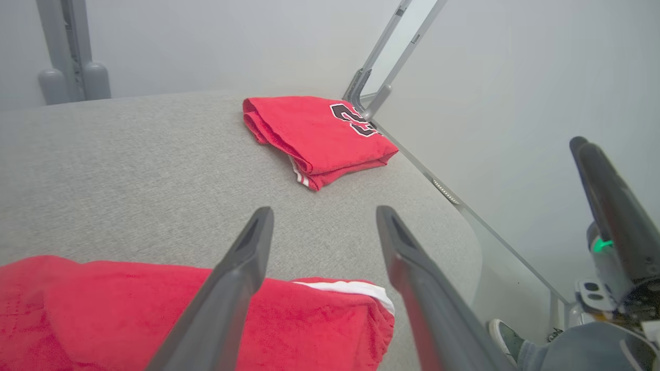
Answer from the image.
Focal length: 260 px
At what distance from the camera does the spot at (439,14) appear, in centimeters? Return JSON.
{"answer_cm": 97.7}
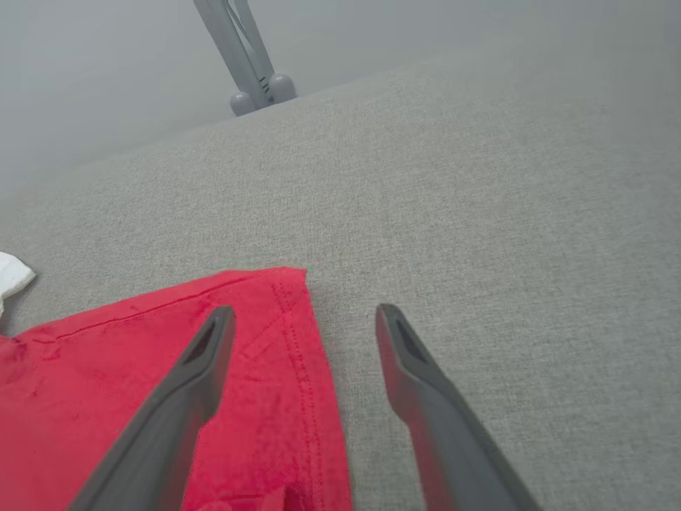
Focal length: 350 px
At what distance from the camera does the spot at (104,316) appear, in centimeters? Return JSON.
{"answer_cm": 21.5}
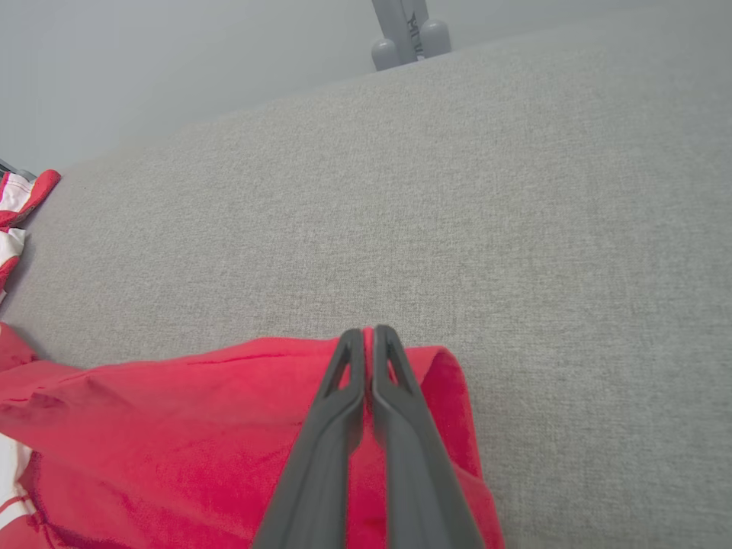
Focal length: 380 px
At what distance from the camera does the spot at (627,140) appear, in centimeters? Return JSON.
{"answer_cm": 20.3}
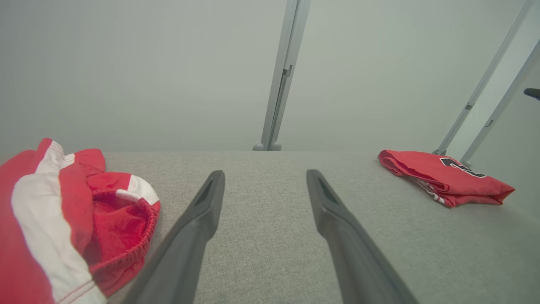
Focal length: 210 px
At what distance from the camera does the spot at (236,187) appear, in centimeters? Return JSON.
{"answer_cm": 28.6}
